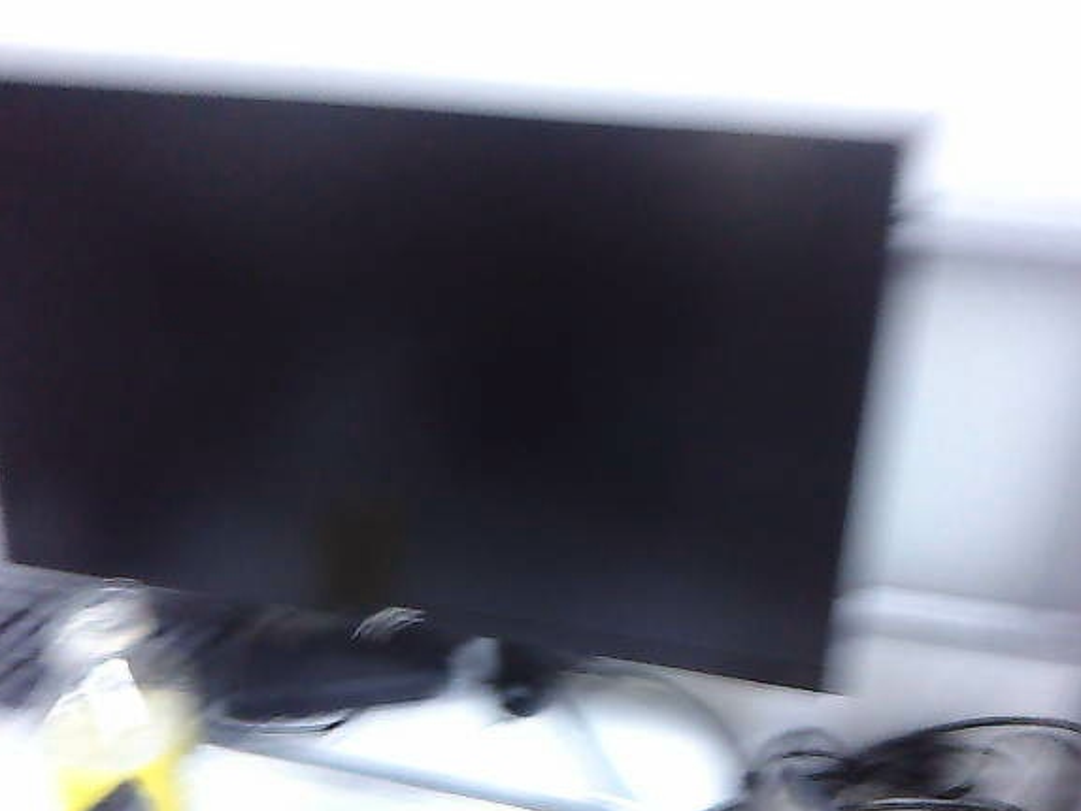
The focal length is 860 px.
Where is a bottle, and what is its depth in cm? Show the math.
Position in the image: (119, 698)
Edge pixels: (46, 743), (193, 743)
Span in pixels = 193 - 46 = 147 px
Actual span: about 6.4 cm
Depth = focal length * actual span / span in pixels = 860 * 6.4 / 147 = 37.4 cm
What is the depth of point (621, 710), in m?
0.645
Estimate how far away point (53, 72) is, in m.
0.474
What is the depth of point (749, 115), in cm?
42.7
